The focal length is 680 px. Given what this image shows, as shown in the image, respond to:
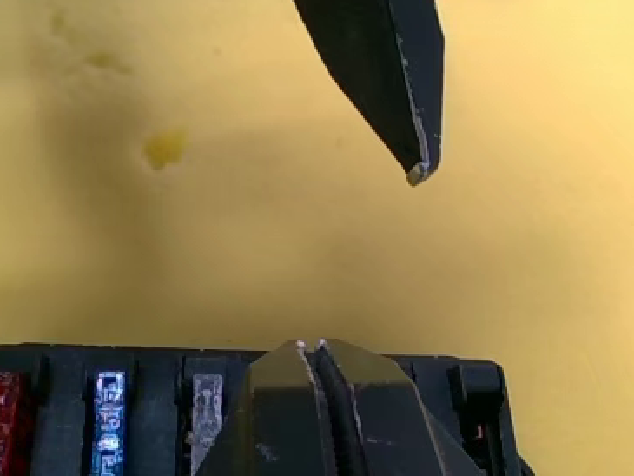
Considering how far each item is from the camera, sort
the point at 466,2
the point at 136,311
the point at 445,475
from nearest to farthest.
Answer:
the point at 445,475, the point at 136,311, the point at 466,2

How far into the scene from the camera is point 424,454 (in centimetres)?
6.7

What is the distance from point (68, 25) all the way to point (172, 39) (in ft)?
0.094

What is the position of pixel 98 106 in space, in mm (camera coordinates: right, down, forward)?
(-56, -33, 173)

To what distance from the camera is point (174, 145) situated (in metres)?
0.170

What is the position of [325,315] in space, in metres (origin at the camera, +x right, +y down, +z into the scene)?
(0.002, 0.017, 0.150)

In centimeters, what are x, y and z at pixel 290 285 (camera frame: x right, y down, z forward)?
(-0.6, 1.1, 15.3)

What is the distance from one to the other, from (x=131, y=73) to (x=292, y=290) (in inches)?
2.94

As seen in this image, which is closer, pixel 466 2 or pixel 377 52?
pixel 377 52

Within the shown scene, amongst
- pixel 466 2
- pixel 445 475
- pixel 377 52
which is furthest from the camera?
pixel 466 2

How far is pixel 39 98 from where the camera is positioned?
0.172 metres

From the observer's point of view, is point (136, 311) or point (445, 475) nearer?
point (445, 475)

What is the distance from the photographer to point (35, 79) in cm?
17.5

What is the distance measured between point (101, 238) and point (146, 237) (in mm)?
10

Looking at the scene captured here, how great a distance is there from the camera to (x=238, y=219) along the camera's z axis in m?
0.160

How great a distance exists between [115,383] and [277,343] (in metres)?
0.042

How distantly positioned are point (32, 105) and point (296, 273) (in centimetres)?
8.0

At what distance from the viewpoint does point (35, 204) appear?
155 millimetres

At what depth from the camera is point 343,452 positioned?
0.069 meters

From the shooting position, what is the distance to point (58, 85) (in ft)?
0.573

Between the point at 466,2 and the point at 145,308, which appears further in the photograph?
the point at 466,2

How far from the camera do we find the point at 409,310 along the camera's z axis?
0.153 meters

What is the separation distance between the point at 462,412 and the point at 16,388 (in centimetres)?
7.6
